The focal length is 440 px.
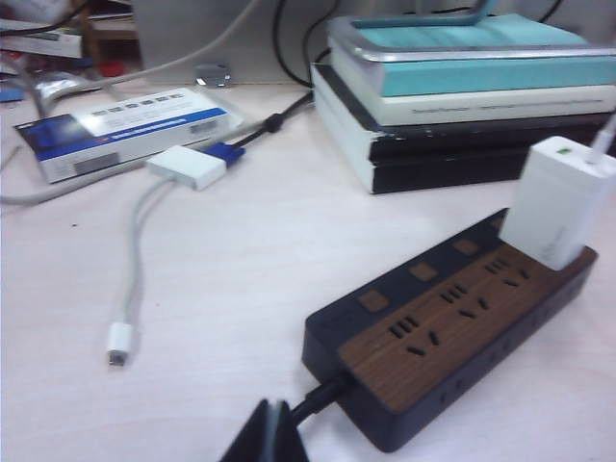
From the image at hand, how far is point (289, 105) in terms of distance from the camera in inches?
21.58

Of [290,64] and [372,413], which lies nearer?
[372,413]

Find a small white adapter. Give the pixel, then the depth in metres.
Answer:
(185, 166), 0.388 metres

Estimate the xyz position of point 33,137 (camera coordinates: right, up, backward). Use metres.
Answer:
(-0.257, 0.086, -0.398)

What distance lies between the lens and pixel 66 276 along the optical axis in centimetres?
29.4

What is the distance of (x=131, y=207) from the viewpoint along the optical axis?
360mm

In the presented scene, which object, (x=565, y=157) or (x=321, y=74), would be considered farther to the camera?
(x=321, y=74)

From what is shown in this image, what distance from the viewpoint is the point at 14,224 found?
33.6 centimetres

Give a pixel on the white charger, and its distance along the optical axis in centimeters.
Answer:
(558, 201), 25.3 centimeters

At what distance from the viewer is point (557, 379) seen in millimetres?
245

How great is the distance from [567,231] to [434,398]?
0.130 m

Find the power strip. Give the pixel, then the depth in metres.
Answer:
(452, 326), 0.230 metres

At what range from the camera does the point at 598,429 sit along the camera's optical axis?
8.73 inches

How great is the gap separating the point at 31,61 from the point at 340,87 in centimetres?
42.0

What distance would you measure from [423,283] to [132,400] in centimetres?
17.0

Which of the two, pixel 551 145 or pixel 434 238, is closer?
pixel 551 145

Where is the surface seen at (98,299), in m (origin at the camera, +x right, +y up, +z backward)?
(-0.138, -0.043, -0.279)

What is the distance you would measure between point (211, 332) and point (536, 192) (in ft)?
0.692

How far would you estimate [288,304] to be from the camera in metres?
0.282

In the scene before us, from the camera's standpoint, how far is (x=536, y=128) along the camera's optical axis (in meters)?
0.411
